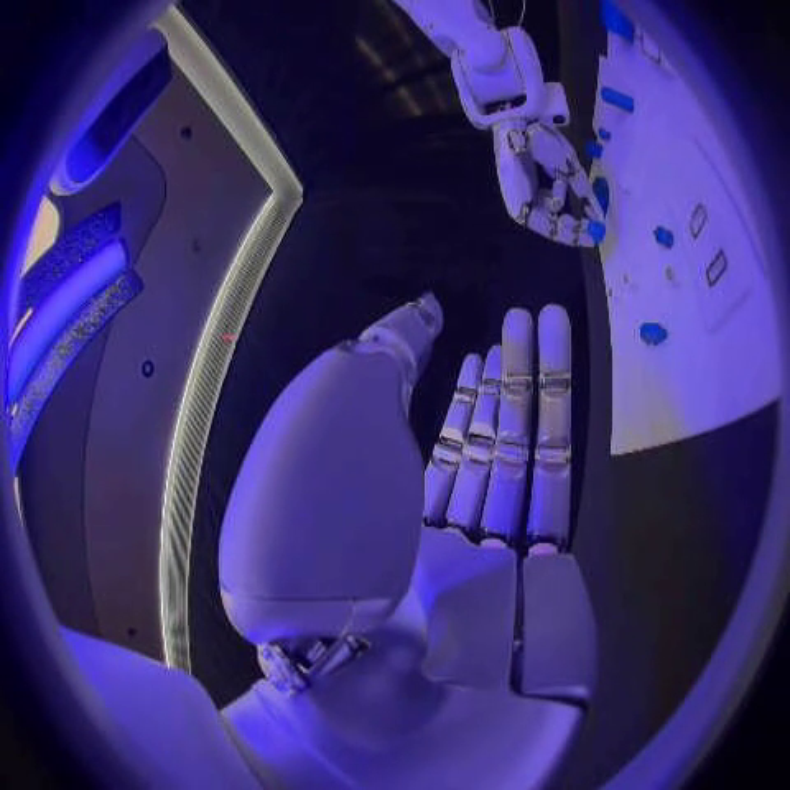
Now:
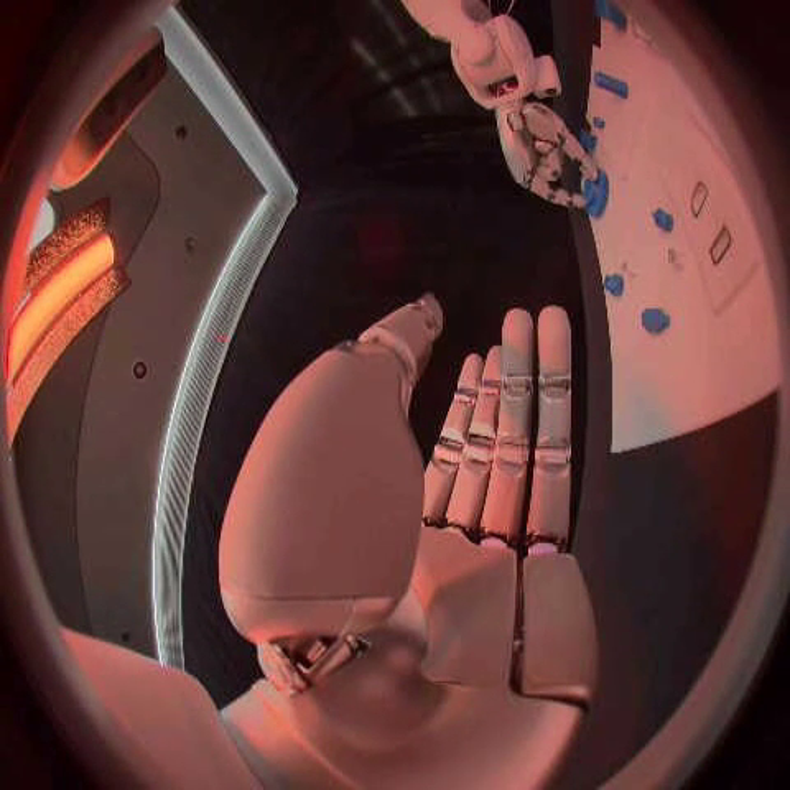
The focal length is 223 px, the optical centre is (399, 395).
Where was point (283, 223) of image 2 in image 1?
[289, 221]
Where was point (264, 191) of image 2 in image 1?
[269, 190]
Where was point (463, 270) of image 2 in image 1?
[468, 272]
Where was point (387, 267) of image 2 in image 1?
[393, 268]
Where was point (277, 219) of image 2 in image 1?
[283, 218]
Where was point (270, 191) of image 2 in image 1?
[276, 190]
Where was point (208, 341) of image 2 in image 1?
[214, 340]
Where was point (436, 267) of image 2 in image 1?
[442, 268]
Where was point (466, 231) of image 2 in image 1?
[471, 232]
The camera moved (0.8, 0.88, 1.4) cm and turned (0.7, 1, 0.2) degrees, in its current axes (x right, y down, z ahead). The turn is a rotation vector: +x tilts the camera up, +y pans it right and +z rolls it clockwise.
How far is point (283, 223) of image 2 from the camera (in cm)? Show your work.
Match in image 1: (289, 221)
Lens distortion: too large to triangulate
Estimated depth ≈ 139.2 cm
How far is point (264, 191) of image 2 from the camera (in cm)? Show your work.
Match in image 1: (269, 190)
Lens distortion: too large to triangulate
Estimated depth ≈ 129.4 cm
